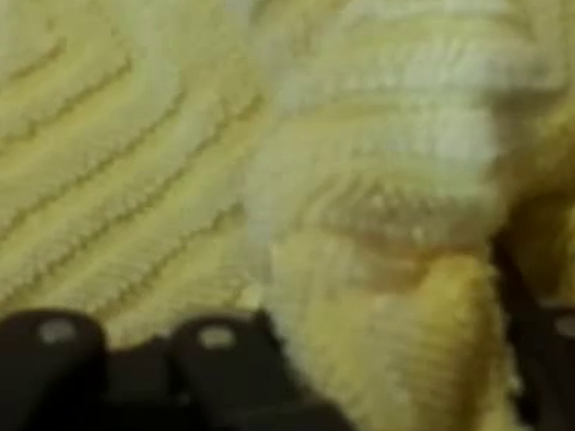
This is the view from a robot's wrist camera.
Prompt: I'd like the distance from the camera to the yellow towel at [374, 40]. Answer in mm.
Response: The yellow towel at [374, 40] lies at roughly 138 mm from the camera.

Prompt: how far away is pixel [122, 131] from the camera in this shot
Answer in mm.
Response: Pixel [122, 131] appears at a camera distance of 156 mm.

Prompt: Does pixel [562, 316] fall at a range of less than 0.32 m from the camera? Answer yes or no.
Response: yes

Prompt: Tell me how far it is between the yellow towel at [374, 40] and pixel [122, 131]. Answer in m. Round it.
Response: The estimated distance from pixel [122, 131] to the yellow towel at [374, 40] is 0.04 m.

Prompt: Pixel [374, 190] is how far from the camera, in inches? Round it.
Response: The depth of pixel [374, 190] is 5 in.

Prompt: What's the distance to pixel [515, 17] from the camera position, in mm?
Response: The camera sees pixel [515, 17] at a depth of 134 mm.

